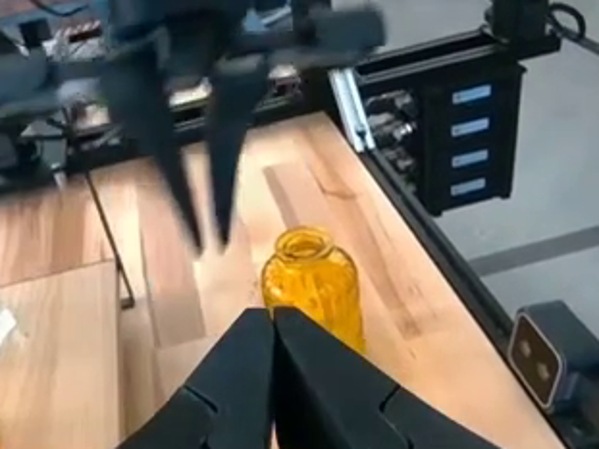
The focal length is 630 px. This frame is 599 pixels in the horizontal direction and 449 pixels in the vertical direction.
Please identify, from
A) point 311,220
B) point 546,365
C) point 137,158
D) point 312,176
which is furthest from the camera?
point 137,158

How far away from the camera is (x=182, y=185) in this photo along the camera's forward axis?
0.28 meters

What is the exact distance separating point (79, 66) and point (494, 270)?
160.6cm

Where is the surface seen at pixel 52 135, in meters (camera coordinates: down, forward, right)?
(-0.103, 0.696, -0.287)

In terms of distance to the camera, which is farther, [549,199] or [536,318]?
[549,199]

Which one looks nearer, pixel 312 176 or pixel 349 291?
pixel 349 291

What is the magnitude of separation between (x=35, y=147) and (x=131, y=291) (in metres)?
0.28

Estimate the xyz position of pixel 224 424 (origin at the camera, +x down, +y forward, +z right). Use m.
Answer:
(0.021, 0.063, -0.008)

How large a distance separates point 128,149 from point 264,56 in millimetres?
444

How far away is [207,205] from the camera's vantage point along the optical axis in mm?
618

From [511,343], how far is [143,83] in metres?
0.27

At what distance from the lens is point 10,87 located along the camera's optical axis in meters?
0.24

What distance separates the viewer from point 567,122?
2.31m

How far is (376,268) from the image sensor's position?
0.50 m

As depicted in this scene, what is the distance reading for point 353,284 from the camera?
386 millimetres

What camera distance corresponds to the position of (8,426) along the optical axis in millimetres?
356

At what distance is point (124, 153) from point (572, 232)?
4.876ft

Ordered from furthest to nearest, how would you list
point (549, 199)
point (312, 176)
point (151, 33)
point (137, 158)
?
point (549, 199) > point (137, 158) > point (312, 176) > point (151, 33)

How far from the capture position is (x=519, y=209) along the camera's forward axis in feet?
6.36

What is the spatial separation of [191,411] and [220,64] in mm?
225

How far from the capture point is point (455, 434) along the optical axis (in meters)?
0.07

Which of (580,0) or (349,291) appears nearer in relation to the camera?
(349,291)

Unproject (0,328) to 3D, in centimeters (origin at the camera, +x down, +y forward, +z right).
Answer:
(7.4, 41.8, -21.2)
